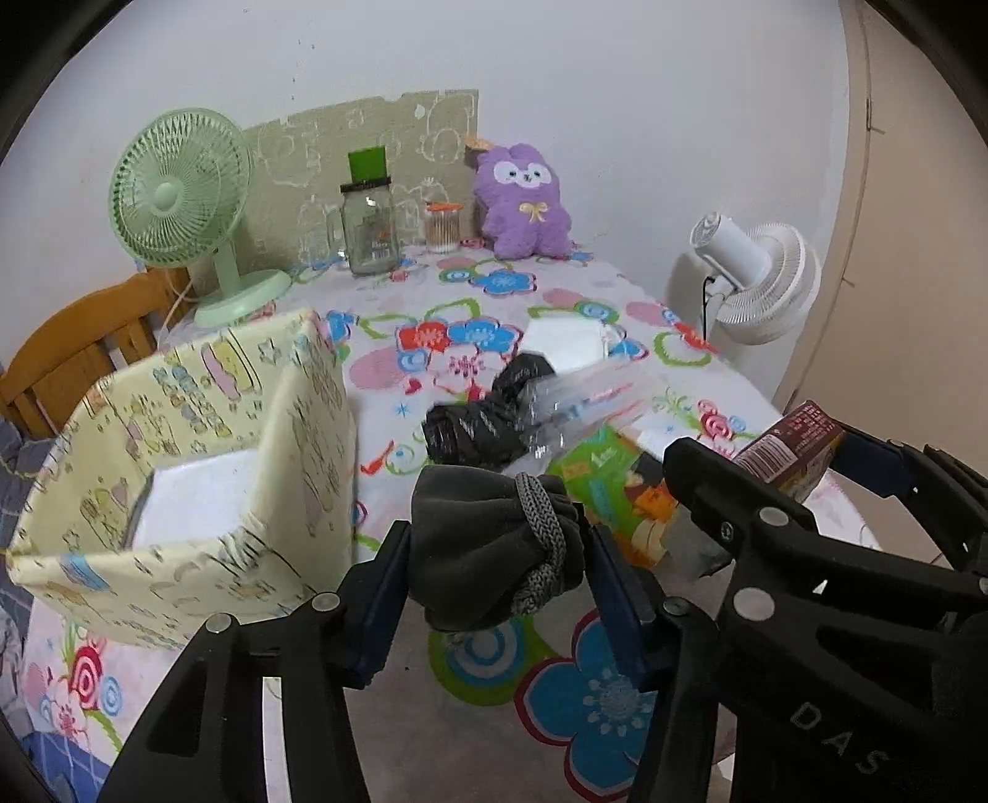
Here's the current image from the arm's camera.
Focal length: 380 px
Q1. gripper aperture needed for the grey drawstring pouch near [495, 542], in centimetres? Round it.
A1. Around 5 centimetres.

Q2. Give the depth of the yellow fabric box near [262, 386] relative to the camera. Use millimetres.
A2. Around 198 millimetres.

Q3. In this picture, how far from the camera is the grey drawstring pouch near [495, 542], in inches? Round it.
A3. Around 4 inches.

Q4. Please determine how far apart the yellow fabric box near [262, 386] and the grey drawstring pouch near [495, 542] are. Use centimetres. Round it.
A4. Around 18 centimetres.

